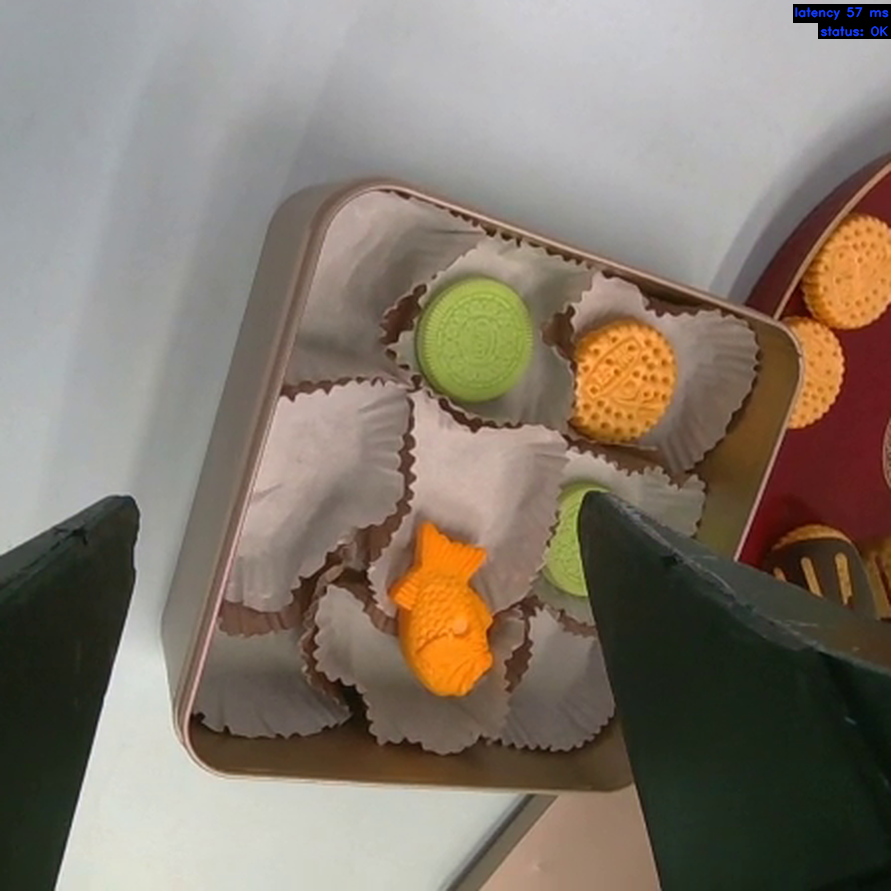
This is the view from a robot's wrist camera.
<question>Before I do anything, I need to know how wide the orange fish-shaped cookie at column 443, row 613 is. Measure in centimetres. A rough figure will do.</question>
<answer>3cm</answer>
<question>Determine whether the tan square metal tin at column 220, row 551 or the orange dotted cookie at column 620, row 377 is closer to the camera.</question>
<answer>The tan square metal tin</answer>
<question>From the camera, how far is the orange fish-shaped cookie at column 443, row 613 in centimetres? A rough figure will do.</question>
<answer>28cm</answer>
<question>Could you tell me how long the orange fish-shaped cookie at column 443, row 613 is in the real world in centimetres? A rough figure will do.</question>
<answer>6cm</answer>
